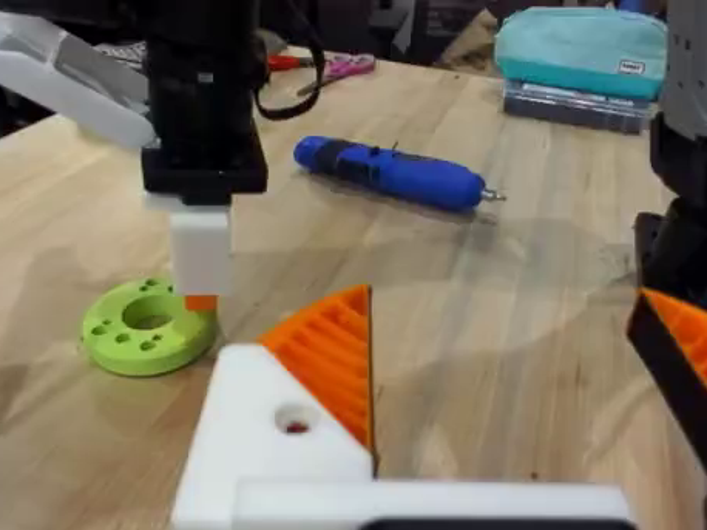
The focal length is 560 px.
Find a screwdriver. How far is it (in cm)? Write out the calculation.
Location: (423, 180)
Edge pixels: (297, 148), (504, 200)
Apparent span = sqrt((504 - 297)^2 + (200 - 148)^2) = 213 px
Actual span: about 22.6 cm
Depth = focal length * actual span / apparent span = 560 * 22.6 / 213 = 59.4 cm
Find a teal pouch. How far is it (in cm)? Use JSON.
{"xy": [587, 48], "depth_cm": 73.8}
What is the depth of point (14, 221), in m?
0.513
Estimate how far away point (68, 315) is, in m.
0.418
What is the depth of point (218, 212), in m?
0.319
